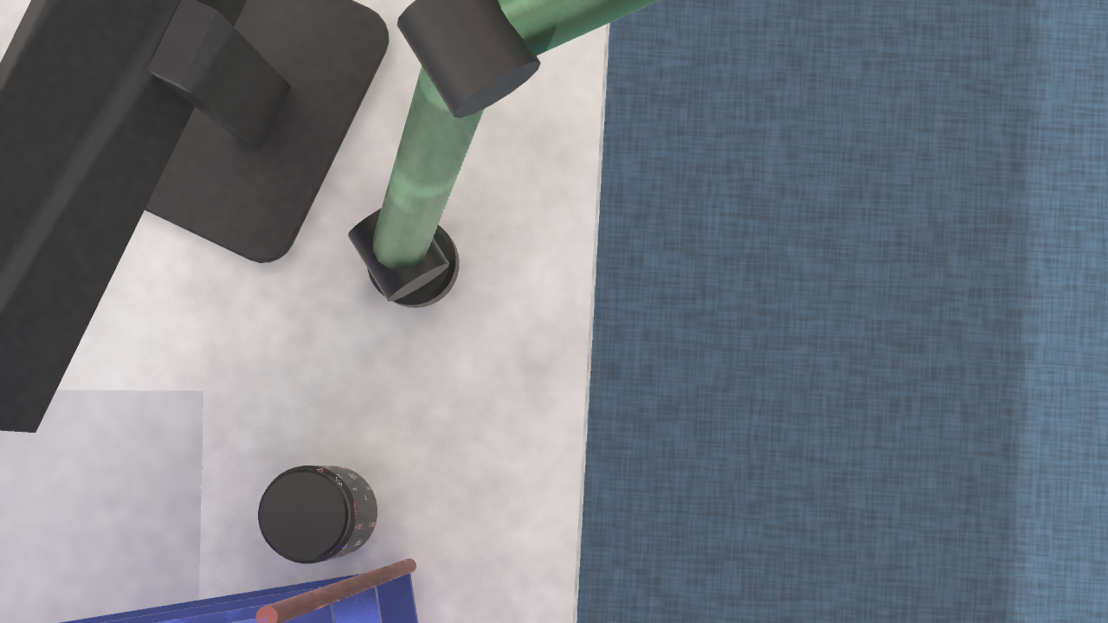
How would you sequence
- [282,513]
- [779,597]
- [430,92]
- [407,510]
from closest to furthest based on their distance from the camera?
[430,92]
[282,513]
[407,510]
[779,597]

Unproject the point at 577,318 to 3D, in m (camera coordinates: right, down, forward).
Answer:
(0.019, 0.006, 1.619)

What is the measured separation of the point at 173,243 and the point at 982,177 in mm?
1046

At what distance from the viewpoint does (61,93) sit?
1.24 meters

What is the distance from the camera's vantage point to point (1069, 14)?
233.9 centimetres

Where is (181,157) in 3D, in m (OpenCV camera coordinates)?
(-0.293, -0.121, 1.636)

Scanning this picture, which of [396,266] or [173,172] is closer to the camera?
[396,266]

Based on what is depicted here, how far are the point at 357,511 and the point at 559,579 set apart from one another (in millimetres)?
188

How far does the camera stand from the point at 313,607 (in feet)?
3.76

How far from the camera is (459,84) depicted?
3.451 ft

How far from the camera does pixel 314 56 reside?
163.6 centimetres

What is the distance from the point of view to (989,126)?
7.657 ft

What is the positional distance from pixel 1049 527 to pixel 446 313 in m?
0.95

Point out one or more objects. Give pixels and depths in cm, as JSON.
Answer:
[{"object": "jar", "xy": [317, 513], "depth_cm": 148.0}]

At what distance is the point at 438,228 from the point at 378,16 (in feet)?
0.59

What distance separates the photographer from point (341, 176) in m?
1.64

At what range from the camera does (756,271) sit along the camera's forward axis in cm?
233.5
